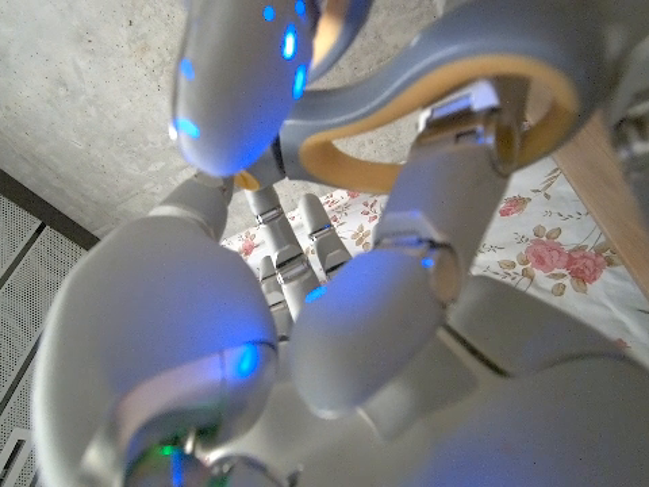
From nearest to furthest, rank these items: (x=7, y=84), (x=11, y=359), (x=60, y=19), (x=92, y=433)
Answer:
(x=92, y=433) < (x=60, y=19) < (x=7, y=84) < (x=11, y=359)

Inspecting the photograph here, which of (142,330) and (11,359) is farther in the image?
(11,359)

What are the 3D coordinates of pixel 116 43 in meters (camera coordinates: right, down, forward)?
(-0.520, -0.460, 0.691)

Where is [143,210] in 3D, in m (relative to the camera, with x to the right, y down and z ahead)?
(-0.718, -0.121, 1.099)

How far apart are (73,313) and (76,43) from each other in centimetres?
99.2

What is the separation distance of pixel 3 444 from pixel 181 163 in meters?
1.007

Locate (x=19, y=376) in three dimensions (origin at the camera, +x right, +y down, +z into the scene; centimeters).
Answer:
(-104.0, 41.9, 86.7)

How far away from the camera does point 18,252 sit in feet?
3.095

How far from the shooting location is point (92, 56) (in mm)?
706

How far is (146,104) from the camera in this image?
2.641 feet

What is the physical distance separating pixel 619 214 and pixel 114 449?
0.587 metres

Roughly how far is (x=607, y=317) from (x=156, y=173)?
113.2 centimetres

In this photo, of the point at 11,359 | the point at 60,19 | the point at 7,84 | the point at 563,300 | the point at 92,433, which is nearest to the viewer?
the point at 92,433

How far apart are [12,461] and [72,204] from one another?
0.838 metres

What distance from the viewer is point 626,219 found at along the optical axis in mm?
448

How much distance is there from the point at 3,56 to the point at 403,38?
1.033 metres

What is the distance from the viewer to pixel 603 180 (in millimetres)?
476

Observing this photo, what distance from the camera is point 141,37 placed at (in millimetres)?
685

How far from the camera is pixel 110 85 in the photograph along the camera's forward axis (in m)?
0.761

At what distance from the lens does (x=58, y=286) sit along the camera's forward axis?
1036 mm

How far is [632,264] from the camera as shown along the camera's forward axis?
0.461m

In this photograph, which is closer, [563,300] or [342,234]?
[563,300]
